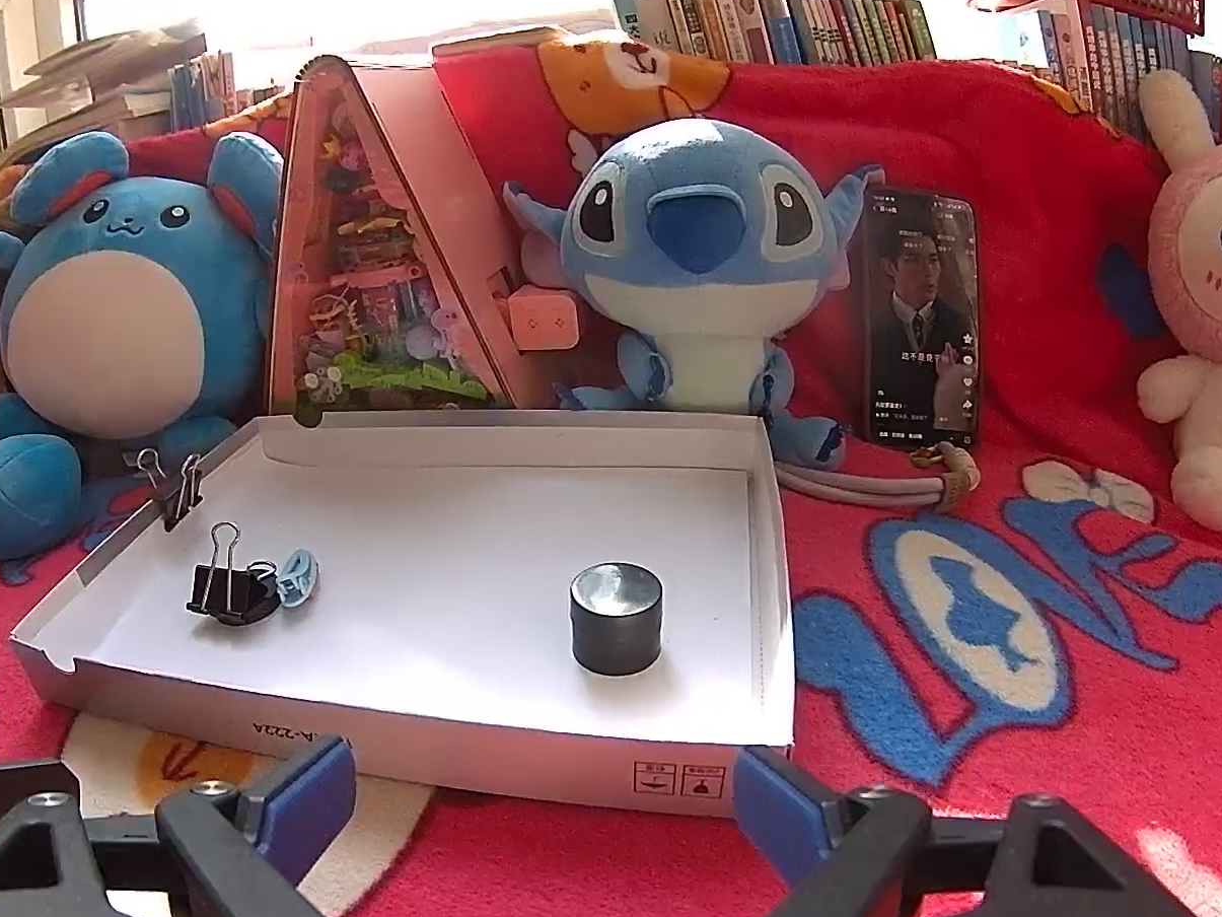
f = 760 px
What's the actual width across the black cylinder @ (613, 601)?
3.2 cm
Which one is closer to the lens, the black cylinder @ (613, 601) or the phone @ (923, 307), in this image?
the black cylinder
